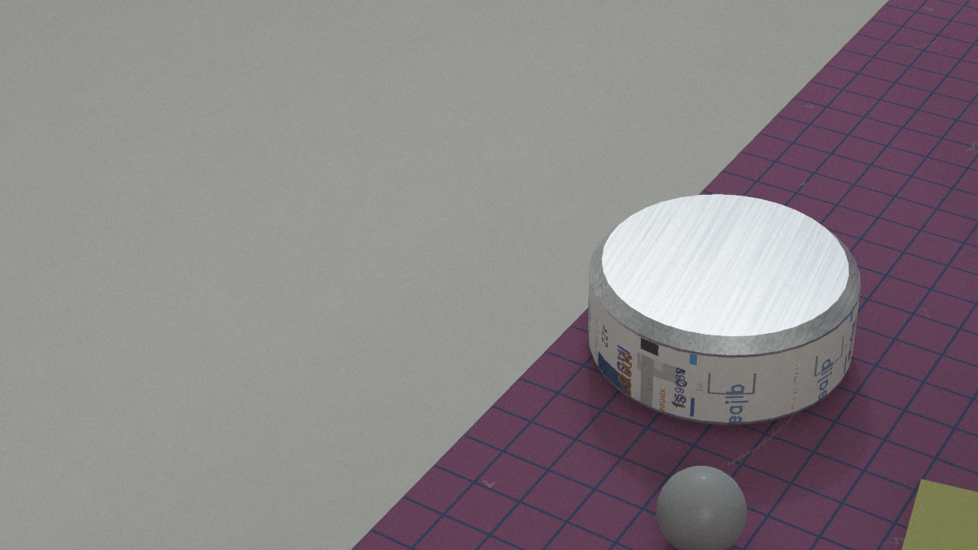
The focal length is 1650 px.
1. Compare the depth of point (554, 539) and point (871, 282). Which is farther? Reply in plain English.
Out of point (554, 539) and point (871, 282), the one further from the camera is point (871, 282).
2. Compare the depth of the can at (723, 309) and point (680, 45). Which is farther? Reply in plain English.
Out of the can at (723, 309) and point (680, 45), the one further from the camera is point (680, 45).
3. Camera distance of point (680, 440)? No need to be exact. Reply in plain English.
From the lens, point (680, 440) is about 0.50 metres away.
